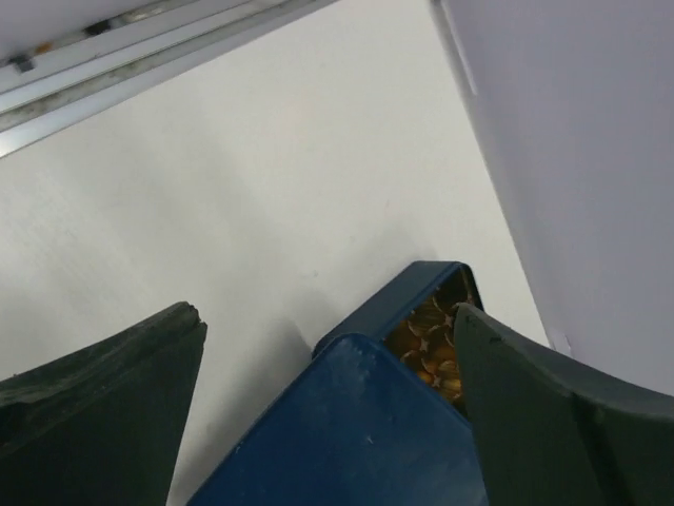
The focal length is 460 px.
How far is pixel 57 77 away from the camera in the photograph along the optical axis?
0.960ft

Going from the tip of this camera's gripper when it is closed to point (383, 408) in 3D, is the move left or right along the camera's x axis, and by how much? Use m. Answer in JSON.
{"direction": "right", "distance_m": 0.036}

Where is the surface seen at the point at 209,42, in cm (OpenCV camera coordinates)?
(-9.9, -16.3, 35.4)

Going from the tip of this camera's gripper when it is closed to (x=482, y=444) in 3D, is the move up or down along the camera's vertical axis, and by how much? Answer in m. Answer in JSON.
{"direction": "down", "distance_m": 0.030}

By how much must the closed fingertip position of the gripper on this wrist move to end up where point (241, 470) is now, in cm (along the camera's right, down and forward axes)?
(-5.8, 12.4, 14.6)

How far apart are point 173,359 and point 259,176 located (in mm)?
270

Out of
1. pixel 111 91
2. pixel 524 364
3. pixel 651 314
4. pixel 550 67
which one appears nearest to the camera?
pixel 524 364

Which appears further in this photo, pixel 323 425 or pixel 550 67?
pixel 550 67

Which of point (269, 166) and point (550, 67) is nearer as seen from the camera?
point (269, 166)

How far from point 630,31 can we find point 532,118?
138 millimetres

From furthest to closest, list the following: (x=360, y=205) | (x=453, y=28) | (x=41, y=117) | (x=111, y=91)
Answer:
1. (x=453, y=28)
2. (x=360, y=205)
3. (x=111, y=91)
4. (x=41, y=117)

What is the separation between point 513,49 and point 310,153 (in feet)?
0.99

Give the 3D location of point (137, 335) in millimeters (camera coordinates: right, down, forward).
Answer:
(-48, 20, 109)

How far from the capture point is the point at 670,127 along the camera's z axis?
0.47 m

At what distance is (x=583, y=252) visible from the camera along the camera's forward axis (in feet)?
2.06

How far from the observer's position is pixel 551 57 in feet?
1.67

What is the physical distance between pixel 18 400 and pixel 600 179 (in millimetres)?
619

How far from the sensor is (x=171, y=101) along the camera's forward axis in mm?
330

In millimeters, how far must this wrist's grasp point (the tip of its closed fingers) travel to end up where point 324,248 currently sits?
269

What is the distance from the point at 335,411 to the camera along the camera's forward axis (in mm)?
306

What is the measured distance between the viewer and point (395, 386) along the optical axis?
0.31m

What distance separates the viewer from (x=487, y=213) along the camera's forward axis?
0.59m

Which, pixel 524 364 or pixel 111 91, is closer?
pixel 524 364

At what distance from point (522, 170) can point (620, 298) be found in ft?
0.75

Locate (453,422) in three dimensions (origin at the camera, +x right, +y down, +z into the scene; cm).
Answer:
(7.7, 11.2, 29.8)

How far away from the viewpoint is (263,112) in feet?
1.24

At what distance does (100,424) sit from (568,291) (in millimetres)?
714
